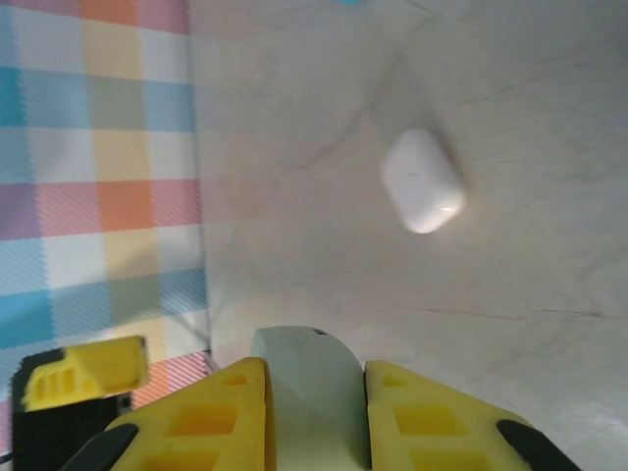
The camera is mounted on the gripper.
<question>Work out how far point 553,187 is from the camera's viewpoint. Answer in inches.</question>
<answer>7.1 inches</answer>
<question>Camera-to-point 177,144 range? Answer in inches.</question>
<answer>28.2 inches</answer>
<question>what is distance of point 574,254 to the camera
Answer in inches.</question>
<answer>6.9 inches</answer>
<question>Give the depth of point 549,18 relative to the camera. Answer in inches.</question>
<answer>6.8 inches</answer>
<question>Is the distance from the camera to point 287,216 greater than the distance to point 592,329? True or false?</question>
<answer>true</answer>
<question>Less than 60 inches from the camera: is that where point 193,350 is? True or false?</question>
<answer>true</answer>
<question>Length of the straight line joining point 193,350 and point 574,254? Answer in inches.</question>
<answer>28.9 inches</answer>
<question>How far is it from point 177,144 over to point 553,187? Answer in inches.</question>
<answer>26.2 inches</answer>
